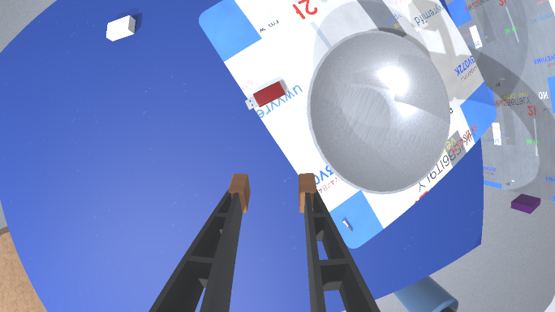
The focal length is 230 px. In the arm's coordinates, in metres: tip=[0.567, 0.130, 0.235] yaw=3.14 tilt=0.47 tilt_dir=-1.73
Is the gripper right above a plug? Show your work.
Plug: pixel (265, 96)
Where the gripper would land: (271, 154)
Gap right in the picture ≈ -0.006 m
Gap up in the picture ≈ 0.068 m
Picture right, in the arm's axes = (cos(yaw), sin(yaw)) = (cos(3.14), sin(3.14)) = (-1.000, 0.002)
Picture up, in the arm's axes = (-sin(yaw), cos(yaw)) = (-0.002, -1.000)
Move = gap right * picture right + gap up * picture up = -0.006 * (-1.000, 0.002) + 0.068 * (-0.002, -1.000) = (0.006, -0.068) m
Goal = tip + move = (0.567, 0.130) + (0.006, -0.068) = (0.573, 0.062) m
Distance to move = sqrt(0.006^2 + (-0.068)^2) = 0.068 m
Lined up (within 0.02 m)? 0.068 >= 0.02, so no
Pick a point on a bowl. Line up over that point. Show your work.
Bowl: pixel (378, 112)
Where the gripper would land: (271, 154)
Gap right in the picture ≈ 0.137 m
Gap up in the picture ≈ 0.051 m
Picture right, in the arm's axes = (cos(yaw), sin(yaw)) = (cos(3.14), sin(3.14)) = (-1.000, 0.002)
Picture up, in the arm's axes = (-sin(yaw), cos(yaw)) = (-0.002, -1.000)
Move = gap right * picture right + gap up * picture up = 0.137 * (-1.000, 0.002) + 0.051 * (-0.002, -1.000) = (-0.137, -0.051) m
Goal = tip + move = (0.567, 0.130) + (-0.137, -0.051) = (0.430, 0.079) m
Distance to move = sqrt((-0.137)^2 + (-0.051)^2) = 0.146 m
Lined up before the move (within 0.02 m)? 0.146 >= 0.02, so no
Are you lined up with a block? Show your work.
Block: pixel (121, 28)
Where the gripper would land: (271, 154)
Gap right in the picture ≈ -0.211 m
Gap up in the picture ≈ 0.176 m
Picture right, in the arm's axes = (cos(yaw), sin(yaw)) = (cos(3.14), sin(3.14)) = (-1.000, 0.002)
Picture up, in the arm's axes = (-sin(yaw), cos(yaw)) = (-0.002, -1.000)
Move = gap right * picture right + gap up * picture up = -0.211 * (-1.000, 0.002) + 0.176 * (-0.002, -1.000) = (0.211, -0.176) m
Goal = tip + move = (0.567, 0.130) + (0.211, -0.176) = (0.778, -0.046) m
Distance to move = sqrt(0.211^2 + (-0.176)^2) = 0.275 m
Lined up (within 0.02 m)? 0.275 >= 0.02, so no
